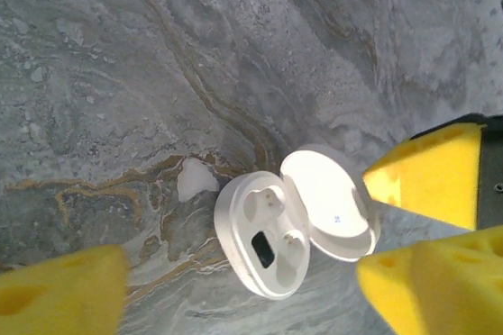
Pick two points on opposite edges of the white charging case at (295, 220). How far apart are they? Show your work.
True span ≈ 6.6 cm
Endpoints: (226, 255), (364, 186)
Span in the image = √((364 - 226)² + (255 - 186)²) = 154 px
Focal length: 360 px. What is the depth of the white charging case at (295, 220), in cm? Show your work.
Distance = focal length · true span / span in the image = 360 · 6.6 / 154 = 15.4 cm
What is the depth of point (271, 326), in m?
0.17
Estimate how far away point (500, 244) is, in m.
0.11
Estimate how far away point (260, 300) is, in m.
0.17
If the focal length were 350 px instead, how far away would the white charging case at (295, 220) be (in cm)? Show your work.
Distance = focal length · true span / span in the image = 350 · 6.6 / 154 = 15.0 cm
